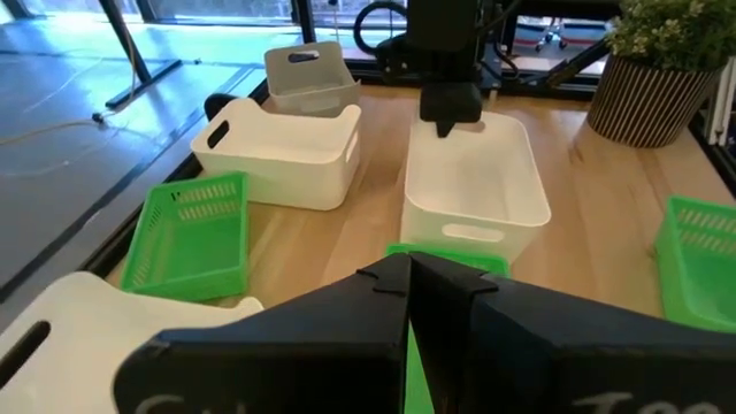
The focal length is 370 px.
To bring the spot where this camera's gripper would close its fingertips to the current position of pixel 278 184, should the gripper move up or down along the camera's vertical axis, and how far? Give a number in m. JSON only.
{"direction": "up", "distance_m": 0.051}

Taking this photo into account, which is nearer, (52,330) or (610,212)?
(52,330)

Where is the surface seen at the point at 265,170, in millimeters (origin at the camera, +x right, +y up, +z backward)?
(-131, 48, -459)

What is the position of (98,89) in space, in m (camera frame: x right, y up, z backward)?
(-2.149, 0.952, -2.899)

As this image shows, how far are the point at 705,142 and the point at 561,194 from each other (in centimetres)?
29.0

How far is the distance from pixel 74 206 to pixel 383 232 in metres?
2.156

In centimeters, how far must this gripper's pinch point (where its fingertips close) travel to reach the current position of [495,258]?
26.2

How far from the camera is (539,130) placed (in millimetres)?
620

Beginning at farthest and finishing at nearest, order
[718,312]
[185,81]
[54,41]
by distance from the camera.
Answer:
[54,41] → [185,81] → [718,312]

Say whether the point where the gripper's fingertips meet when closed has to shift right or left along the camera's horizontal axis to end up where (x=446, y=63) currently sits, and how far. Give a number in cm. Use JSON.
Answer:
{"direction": "right", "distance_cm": 6.3}

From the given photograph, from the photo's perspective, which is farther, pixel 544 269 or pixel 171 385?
pixel 544 269

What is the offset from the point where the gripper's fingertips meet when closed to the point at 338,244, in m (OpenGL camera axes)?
(-0.050, -0.023, -0.347)

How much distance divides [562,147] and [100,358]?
0.634 metres

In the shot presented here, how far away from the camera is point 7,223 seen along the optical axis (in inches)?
73.01

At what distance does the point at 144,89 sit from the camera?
287.3 cm

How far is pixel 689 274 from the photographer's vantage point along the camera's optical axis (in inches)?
15.53

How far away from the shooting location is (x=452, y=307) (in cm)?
7.1

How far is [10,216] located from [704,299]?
2660mm

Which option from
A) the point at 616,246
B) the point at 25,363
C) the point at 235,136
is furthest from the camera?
the point at 235,136

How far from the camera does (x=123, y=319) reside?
30.9cm

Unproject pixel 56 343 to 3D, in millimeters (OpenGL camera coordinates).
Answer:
(-253, -107, -296)

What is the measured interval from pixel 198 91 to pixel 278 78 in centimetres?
248.9

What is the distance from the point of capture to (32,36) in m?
3.766

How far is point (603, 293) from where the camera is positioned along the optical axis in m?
0.387

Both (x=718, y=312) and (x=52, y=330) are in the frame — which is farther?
(x=718, y=312)

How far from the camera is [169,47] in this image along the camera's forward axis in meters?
3.289

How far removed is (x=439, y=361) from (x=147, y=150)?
8.735 ft
